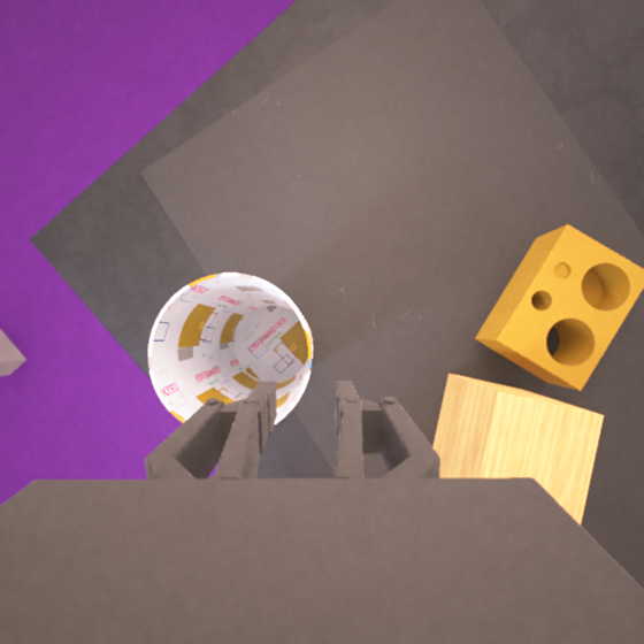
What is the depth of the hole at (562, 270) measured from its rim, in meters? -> about 0.005 meters
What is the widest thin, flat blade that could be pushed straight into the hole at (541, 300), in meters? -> about 0.018 meters
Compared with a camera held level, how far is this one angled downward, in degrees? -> about 88 degrees
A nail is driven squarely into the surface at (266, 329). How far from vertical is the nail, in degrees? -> about 0 degrees
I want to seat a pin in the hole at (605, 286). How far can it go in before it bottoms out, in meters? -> about 0.031 meters
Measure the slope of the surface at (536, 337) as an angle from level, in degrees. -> about 0 degrees
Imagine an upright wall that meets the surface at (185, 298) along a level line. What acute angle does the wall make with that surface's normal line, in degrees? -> about 87 degrees
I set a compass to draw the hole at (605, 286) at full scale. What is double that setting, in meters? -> about 0.043 meters
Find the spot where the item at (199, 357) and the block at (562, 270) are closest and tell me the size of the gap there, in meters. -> about 0.164 meters
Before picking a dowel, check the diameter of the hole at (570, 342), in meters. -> about 0.043 meters
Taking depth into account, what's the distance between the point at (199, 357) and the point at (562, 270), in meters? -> about 0.324 meters
